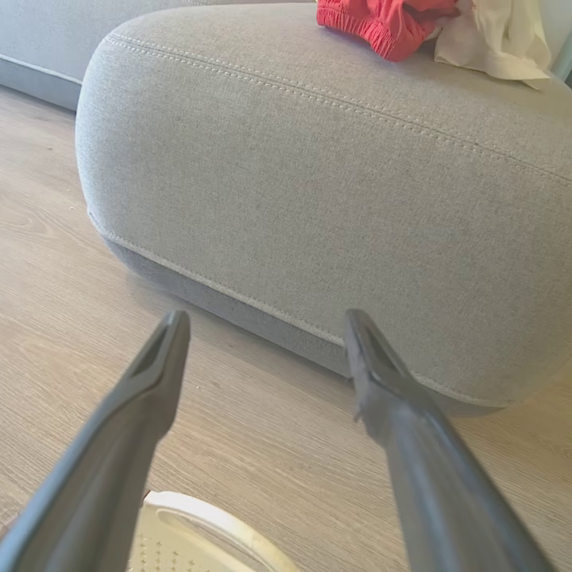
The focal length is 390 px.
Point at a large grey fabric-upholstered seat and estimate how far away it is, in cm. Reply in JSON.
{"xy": [344, 183], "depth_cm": 32.2}
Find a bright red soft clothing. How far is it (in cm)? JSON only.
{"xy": [387, 24], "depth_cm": 31.9}
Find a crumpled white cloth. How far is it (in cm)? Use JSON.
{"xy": [498, 36], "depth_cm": 33.5}
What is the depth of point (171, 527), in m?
0.233
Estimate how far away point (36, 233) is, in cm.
62.7
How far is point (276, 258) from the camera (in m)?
0.384
